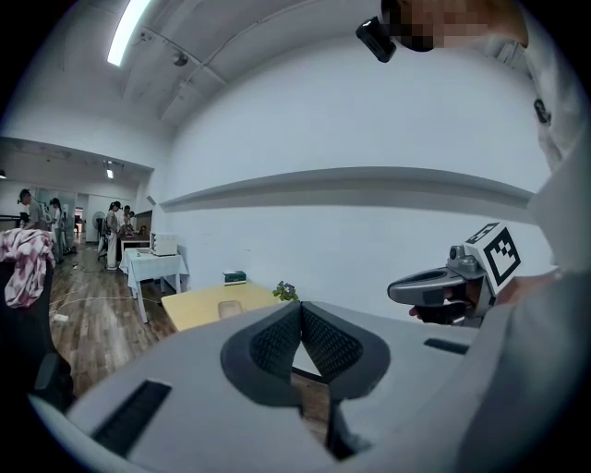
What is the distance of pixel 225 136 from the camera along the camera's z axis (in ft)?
3.402

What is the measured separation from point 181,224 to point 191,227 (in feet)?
1.161

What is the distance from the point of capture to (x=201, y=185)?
113.7 centimetres

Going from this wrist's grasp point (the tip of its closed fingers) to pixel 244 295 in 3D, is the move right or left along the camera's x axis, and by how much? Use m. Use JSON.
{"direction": "left", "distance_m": 0.338}

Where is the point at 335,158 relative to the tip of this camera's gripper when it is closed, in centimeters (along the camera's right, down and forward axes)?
(18.5, -43.2, 52.5)

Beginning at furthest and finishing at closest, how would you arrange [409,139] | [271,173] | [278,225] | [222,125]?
[222,125], [278,225], [271,173], [409,139]

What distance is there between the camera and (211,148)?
3.703 feet

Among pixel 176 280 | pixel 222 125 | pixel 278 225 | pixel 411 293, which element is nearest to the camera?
pixel 411 293

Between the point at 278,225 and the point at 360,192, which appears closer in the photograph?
the point at 360,192

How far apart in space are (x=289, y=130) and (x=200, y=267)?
1.566 m

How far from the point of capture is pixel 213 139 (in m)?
1.124

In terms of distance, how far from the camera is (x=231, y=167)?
959 millimetres

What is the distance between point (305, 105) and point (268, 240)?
3.136 feet

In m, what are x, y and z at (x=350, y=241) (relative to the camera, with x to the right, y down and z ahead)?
(0.296, 0.043, 0.745)

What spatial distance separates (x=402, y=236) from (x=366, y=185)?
1.125 feet

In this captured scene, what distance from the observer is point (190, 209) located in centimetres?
149.1

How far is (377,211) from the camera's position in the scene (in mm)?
688

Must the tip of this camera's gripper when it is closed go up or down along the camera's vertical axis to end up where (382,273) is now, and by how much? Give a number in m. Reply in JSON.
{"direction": "down", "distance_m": 0.162}

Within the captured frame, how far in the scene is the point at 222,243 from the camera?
1190mm

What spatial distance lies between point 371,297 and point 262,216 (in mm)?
880

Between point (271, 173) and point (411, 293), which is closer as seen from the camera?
point (411, 293)

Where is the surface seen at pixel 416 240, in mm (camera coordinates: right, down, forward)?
(620, 35, 598)

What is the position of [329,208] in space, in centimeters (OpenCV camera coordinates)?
(18.8, -15.1, 80.0)

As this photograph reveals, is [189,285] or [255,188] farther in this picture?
[189,285]

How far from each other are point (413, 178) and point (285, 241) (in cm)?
84.3

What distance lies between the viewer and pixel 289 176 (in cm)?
79.8

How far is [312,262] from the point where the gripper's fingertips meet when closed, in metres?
0.740
